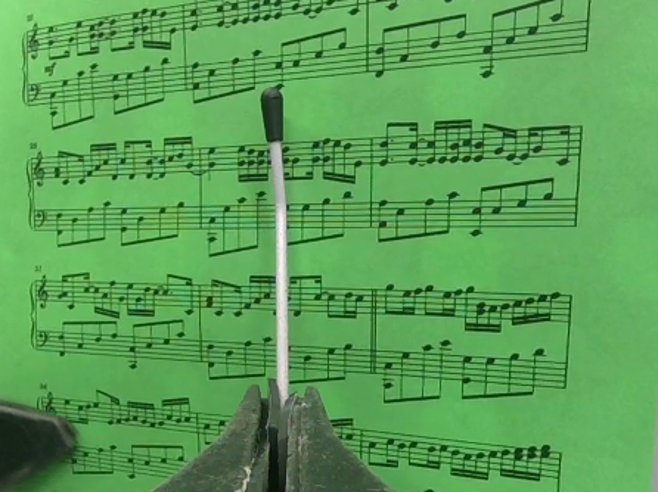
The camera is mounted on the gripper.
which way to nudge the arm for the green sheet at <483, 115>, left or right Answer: Right
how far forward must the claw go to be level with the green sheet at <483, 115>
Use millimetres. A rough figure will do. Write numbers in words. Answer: Forty-three millimetres
